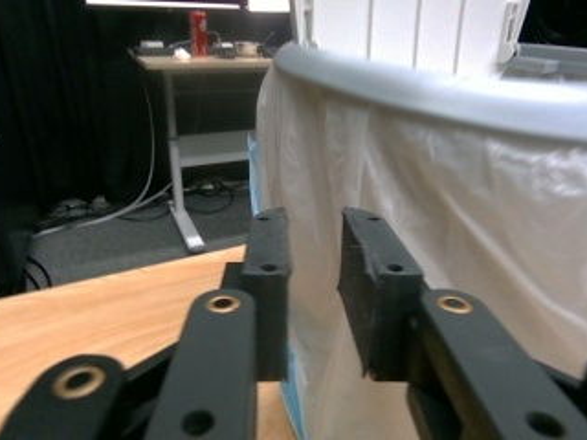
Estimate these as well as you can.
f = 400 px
Question: What's the camera depth reading for the spot at (x=21, y=142)? No need to be exact. Tell me briefly.
Answer: The depth is 160 centimeters.

Question: Judging from the image, how far is the spot at (x=455, y=228) from the spot at (x=19, y=230)? No need to be exact. Tell me briefly.
Answer: I'd say 163 centimeters.

Question: How far back from the lens is the spot at (x=455, y=228)? No need to be exact. Tell me briefly.
Answer: Its depth is about 11 centimeters.

Question: If you measured from the camera, would the spot at (x=527, y=154) or the spot at (x=19, y=230) be closer? Tell me briefly.
Answer: The nearer one is the spot at (x=527, y=154).

